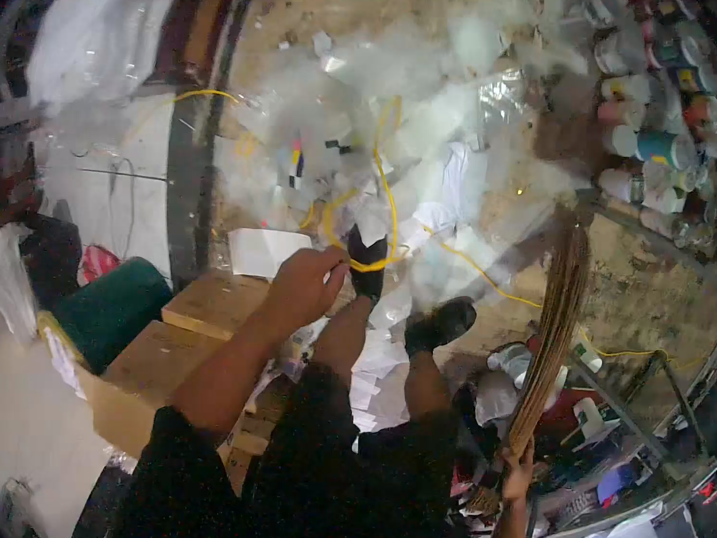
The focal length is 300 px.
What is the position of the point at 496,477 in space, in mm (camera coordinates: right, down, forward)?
(235, 374, 391)

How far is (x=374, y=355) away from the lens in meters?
1.16

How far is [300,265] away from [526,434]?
50.1cm

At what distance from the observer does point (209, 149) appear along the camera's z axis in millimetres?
847

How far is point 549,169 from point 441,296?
0.57m

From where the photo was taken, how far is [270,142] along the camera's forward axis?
2.748 feet

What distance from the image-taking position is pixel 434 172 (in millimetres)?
795

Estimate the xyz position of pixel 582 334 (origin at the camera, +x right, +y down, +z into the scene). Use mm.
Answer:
(920, 274, 954)

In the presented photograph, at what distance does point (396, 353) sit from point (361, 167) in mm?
690

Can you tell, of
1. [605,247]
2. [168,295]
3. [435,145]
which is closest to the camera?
[435,145]

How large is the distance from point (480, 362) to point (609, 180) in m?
0.85

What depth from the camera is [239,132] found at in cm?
82.8

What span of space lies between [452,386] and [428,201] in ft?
2.37

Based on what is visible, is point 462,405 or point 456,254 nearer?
point 456,254

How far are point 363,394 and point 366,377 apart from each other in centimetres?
13.6

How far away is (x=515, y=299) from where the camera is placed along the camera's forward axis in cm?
95.0

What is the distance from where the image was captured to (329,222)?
886 millimetres

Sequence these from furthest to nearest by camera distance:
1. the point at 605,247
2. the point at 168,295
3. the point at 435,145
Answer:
1. the point at 168,295
2. the point at 605,247
3. the point at 435,145

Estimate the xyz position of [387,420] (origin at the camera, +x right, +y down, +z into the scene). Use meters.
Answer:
(0.129, 0.730, 1.297)

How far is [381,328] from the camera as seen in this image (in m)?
1.10

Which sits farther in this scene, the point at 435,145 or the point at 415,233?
the point at 415,233

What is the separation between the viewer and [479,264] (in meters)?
0.92
